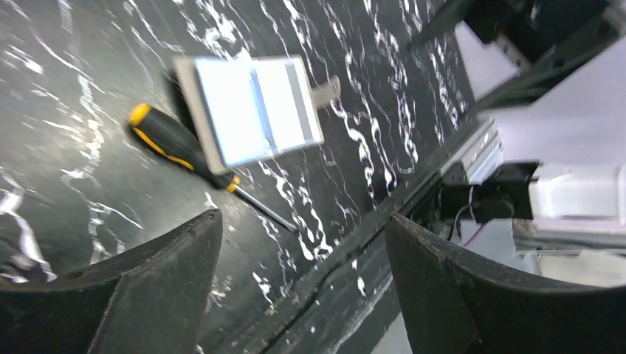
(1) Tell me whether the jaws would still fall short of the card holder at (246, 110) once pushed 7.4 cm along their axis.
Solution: Yep.
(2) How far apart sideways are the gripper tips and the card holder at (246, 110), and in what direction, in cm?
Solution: Left by 5.5 cm.
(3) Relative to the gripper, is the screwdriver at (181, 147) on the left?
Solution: Yep.
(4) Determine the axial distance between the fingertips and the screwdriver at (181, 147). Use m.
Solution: 0.104 m.
